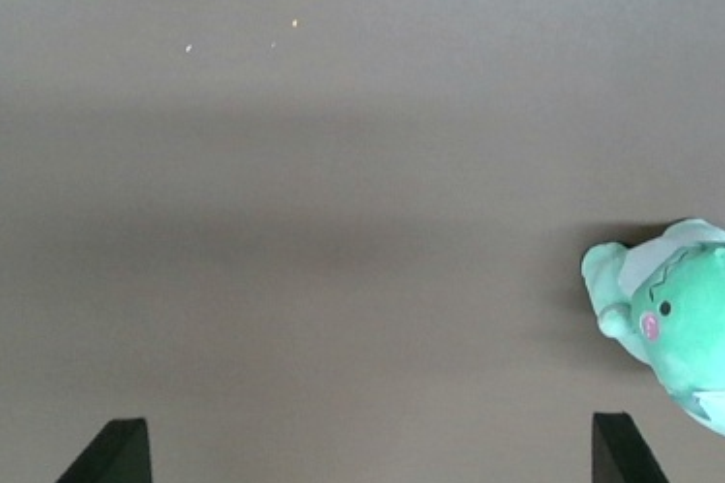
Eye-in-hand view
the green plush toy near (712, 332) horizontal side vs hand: right
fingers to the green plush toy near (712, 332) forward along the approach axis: 235 millimetres
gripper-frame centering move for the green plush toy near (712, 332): right: 171 millimetres / down: 64 millimetres
